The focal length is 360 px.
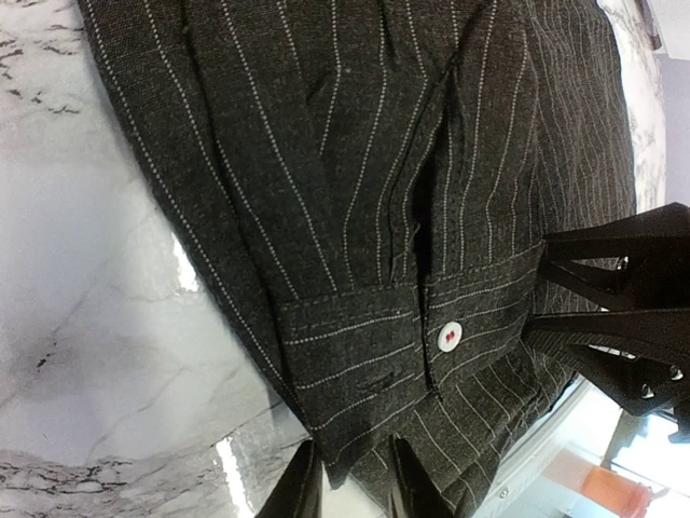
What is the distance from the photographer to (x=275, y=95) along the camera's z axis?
6.9 centimetres

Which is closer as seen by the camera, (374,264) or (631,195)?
(374,264)

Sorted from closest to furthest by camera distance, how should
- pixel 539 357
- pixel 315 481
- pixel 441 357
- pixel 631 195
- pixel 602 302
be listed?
pixel 315 481 < pixel 441 357 < pixel 602 302 < pixel 539 357 < pixel 631 195

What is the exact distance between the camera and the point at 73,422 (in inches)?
2.62

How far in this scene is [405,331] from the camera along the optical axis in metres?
0.106

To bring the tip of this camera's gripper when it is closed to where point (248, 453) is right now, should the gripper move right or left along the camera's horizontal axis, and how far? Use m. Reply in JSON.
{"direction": "left", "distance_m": 0.032}

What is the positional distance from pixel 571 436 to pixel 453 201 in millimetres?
384

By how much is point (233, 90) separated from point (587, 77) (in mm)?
225

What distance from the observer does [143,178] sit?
0.070m

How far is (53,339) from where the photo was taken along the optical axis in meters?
0.062

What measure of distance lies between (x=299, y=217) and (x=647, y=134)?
0.489m

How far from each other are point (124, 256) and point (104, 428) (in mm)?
45

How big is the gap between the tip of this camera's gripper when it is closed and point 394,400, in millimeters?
23

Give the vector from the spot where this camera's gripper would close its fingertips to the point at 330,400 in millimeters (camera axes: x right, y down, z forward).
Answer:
(-7, -17, 1)

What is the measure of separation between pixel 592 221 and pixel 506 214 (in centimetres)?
13.2

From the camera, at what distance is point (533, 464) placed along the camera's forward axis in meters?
0.262

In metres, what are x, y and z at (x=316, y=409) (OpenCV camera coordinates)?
(-0.009, 0.038, 0.092)

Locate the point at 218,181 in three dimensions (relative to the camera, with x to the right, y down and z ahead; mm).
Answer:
(-28, -18, 72)

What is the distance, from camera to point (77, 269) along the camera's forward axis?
0.210 feet

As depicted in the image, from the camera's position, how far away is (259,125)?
69 mm

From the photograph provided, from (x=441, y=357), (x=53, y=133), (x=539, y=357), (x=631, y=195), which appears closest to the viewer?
(x=53, y=133)

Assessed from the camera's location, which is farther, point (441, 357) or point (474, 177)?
point (441, 357)

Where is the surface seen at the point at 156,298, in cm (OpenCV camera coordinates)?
(-4.5, 0.7, 7.6)

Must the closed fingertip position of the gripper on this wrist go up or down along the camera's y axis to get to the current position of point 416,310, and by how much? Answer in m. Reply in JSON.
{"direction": "up", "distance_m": 0.040}

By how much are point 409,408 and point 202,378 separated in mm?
70

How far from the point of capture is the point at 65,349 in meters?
0.064

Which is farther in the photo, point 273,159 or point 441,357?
point 441,357
